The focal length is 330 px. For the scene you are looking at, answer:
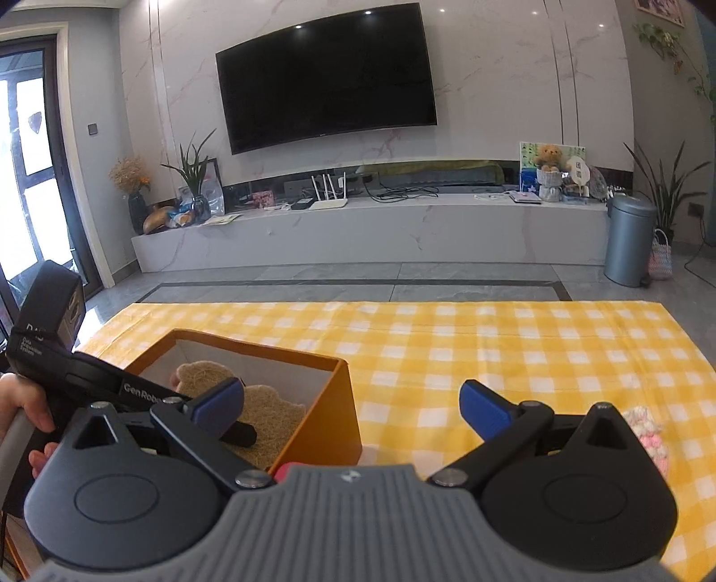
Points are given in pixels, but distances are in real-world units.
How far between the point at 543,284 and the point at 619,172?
0.896 metres

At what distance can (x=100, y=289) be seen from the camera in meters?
2.212

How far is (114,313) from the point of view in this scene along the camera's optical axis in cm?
173.3

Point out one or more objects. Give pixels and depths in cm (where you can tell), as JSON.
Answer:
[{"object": "yellow checked cloth", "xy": [492, 340], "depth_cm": 40.7}, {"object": "box", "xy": [322, 416], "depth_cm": 20.9}, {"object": "grey bin", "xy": [629, 241], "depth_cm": 110.9}, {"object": "sponge", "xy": [269, 412]}]

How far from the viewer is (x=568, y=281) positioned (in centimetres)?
129.9

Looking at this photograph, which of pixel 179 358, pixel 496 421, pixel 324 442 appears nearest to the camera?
pixel 496 421

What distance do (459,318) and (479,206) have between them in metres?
1.168

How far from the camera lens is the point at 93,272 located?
2.154 meters

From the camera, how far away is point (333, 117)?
1547 millimetres

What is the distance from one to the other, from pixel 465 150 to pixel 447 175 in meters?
0.172

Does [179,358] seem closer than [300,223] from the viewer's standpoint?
Yes

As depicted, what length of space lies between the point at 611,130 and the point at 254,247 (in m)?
2.161

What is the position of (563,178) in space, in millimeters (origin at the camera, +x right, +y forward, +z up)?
(1060, 1369, 627)

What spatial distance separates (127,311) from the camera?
0.662m

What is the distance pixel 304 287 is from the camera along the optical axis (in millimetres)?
1597

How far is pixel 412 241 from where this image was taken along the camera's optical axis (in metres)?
1.617

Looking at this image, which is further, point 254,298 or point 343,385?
point 254,298

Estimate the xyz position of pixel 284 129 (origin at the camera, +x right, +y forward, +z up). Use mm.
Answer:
(-377, 1636, 949)
